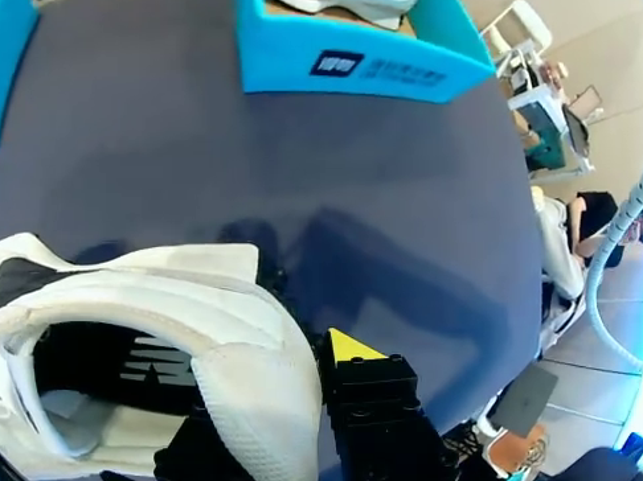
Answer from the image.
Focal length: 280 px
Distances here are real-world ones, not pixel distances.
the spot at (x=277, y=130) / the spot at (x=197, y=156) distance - 0.105 meters.
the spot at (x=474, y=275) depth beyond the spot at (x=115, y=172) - 0.196 meters.
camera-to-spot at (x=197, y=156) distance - 0.295 meters.
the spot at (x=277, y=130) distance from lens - 0.331 meters.
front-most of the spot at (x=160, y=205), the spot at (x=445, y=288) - The spot at (x=160, y=205).
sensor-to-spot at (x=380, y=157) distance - 0.385 meters.
